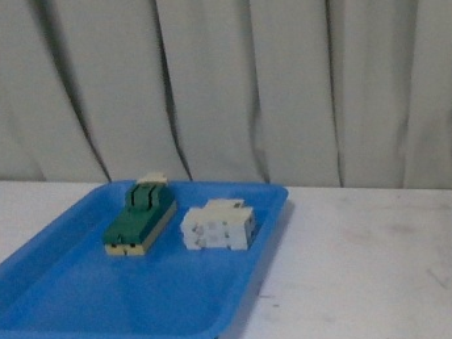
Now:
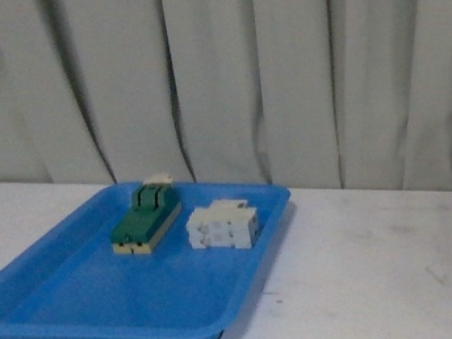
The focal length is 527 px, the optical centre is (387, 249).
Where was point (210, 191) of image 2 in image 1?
[206, 190]
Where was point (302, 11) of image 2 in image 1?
[300, 5]
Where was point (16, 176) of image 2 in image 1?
[8, 175]
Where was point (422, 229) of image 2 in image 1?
[423, 229]
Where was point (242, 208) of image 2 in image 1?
[238, 208]
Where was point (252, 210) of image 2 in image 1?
[249, 210]
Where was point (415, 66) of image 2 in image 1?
[416, 62]
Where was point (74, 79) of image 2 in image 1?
[65, 75]
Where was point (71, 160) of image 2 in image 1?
[64, 159]
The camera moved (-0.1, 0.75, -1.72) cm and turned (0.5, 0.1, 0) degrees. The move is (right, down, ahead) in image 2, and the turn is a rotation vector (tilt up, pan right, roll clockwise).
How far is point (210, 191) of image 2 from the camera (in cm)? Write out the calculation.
In image 1: (206, 190)
Lens distortion: small
Corrected for the turn = (206, 190) rotated by (-0.5, -0.1, 0) degrees = (205, 195)
Disparity in x = 205 - 210 = -5 px, too small to triangulate
Estimated depth ≈ 71.3 cm
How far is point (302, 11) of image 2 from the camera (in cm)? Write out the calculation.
In image 1: (300, 5)
Lens distortion: small
Corrected for the turn = (300, 5) rotated by (-0.5, -0.1, 0) degrees = (299, 10)
Disparity in x = 299 - 302 = -3 px, too small to triangulate
Estimated depth ≈ 61.6 cm
